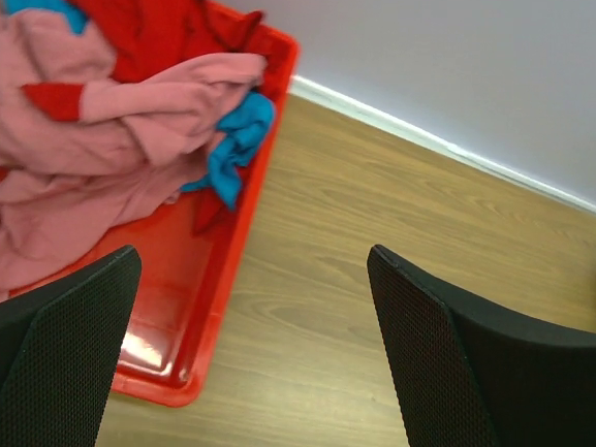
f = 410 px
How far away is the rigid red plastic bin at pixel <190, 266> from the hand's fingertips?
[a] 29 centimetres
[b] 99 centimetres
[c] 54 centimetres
[a] 29 centimetres

